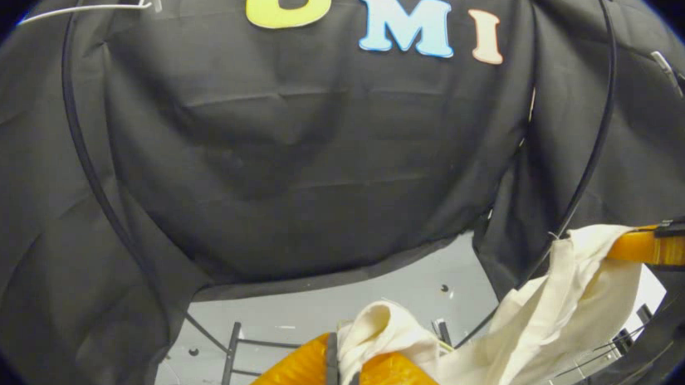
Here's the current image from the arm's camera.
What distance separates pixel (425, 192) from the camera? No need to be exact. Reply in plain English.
Close to 44 inches.
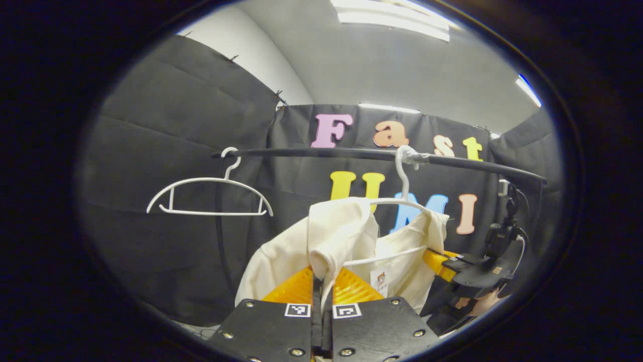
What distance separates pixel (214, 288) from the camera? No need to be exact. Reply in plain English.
Close to 25 inches.
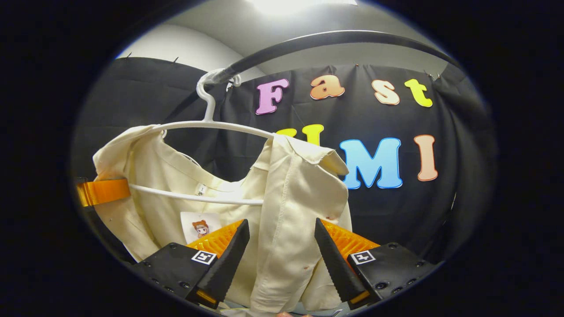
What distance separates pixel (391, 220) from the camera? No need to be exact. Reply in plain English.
Close to 21 inches.
